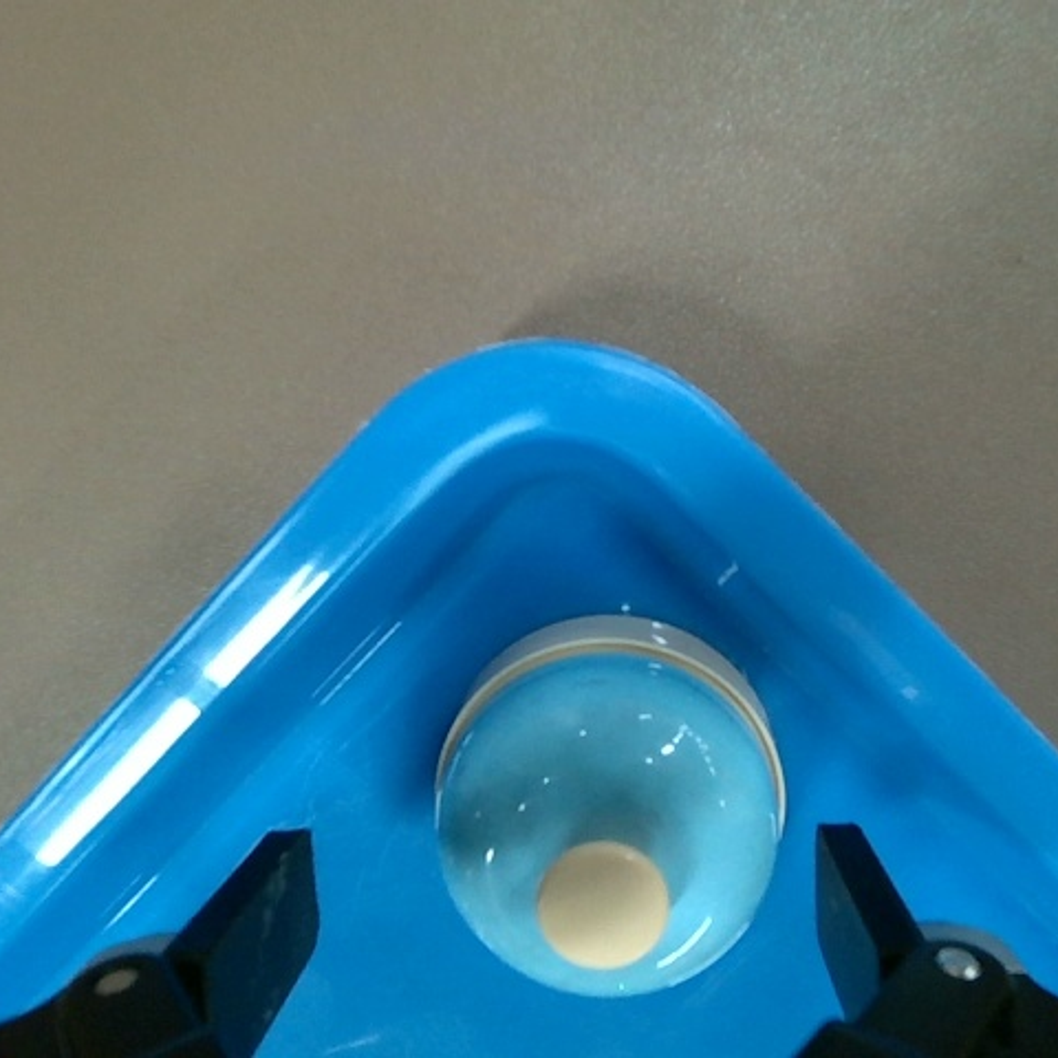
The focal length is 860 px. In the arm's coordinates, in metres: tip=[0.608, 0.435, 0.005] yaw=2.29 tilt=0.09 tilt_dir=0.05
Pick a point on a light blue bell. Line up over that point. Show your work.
Light blue bell: pixel (611, 847)
Going straight down, the gripper lands at: (563, 842)
Gap right in the picture ≈ 0.011 m
Gap up in the picture ≈ 0.021 m
Picture right, in the arm's axes = (cos(yaw), sin(yaw)) = (cos(2.29), sin(2.29)) = (-0.659, 0.752)
Picture up, in the arm's axes = (-sin(yaw), cos(yaw)) = (-0.752, -0.659)
Move = gap right × picture right + gap up × picture up = 0.011 × (-0.659, 0.752) + 0.021 × (-0.752, -0.659) = (-0.023, -0.006) m
New position = tip + move = (0.608, 0.435) + (-0.023, -0.006) = (0.585, 0.429) m
Distance to move = √((-0.023)² + (-0.006)²) = 0.024 m
Lined up already (within 0.02 m)? 0.024 ≥ 0.02, so no
